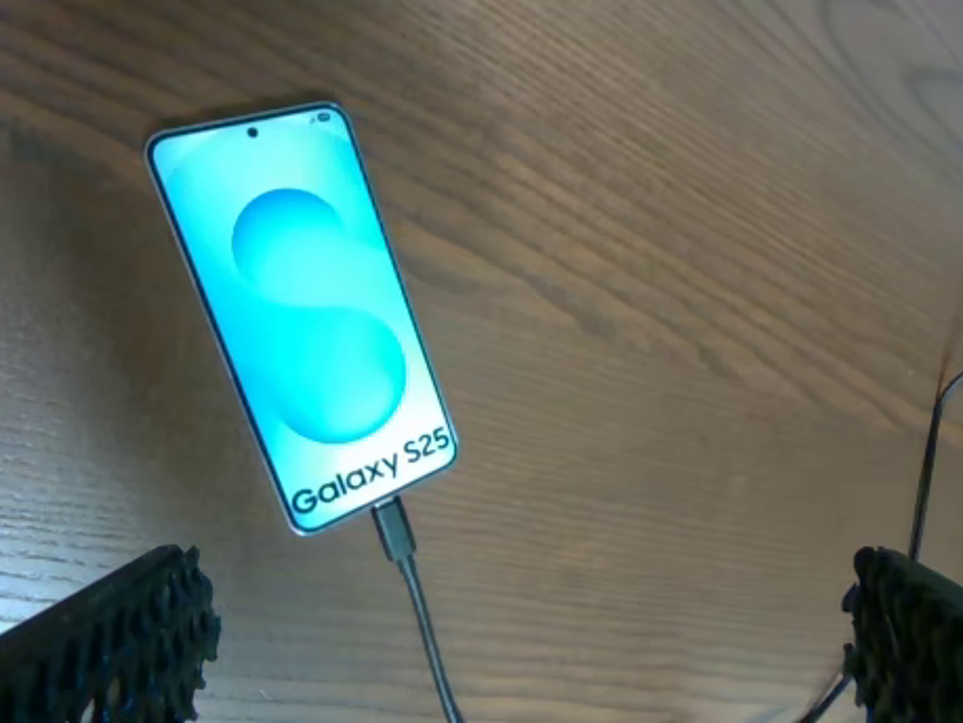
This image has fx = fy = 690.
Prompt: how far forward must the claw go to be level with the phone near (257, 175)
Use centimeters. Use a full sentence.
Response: Along where the gripper points, the separation between its tips and the phone near (257, 175) is 16.6 cm.

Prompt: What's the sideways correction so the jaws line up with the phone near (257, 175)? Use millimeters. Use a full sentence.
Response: The side-to-side move that centers the gripper on the phone near (257, 175) is 98 mm left.

